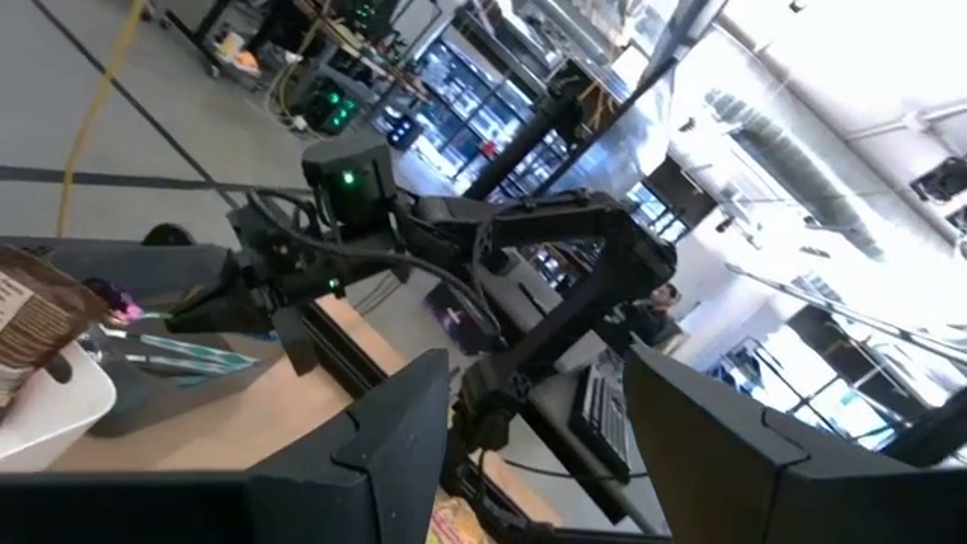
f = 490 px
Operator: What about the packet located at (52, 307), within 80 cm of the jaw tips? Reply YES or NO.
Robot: YES
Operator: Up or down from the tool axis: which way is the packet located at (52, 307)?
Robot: down
